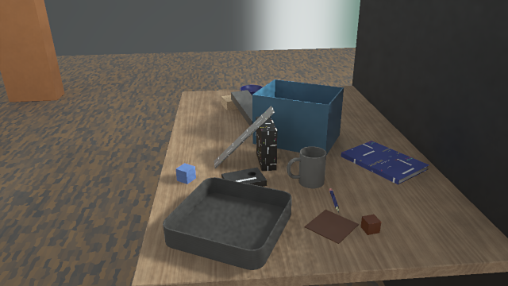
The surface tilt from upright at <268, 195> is 0 degrees.
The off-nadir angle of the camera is 65 degrees.
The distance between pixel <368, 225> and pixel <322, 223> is 10.4 cm.
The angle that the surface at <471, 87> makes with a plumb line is 0 degrees.
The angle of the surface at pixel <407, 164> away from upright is 90 degrees.
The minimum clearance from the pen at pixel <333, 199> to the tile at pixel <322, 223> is 0.6 cm.
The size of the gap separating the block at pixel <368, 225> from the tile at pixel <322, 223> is 0.7 cm.
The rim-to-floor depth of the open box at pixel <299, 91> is 16.5 cm.
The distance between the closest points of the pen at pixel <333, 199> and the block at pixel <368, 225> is 6.5 cm.
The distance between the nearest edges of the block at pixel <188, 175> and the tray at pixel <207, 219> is 8.1 cm.
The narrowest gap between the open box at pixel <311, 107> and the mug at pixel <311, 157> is 12.0 cm.
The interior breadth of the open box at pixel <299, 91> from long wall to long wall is 17.4 cm.
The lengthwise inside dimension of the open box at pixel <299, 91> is 23.6 cm.
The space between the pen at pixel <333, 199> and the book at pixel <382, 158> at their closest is 16.3 cm.
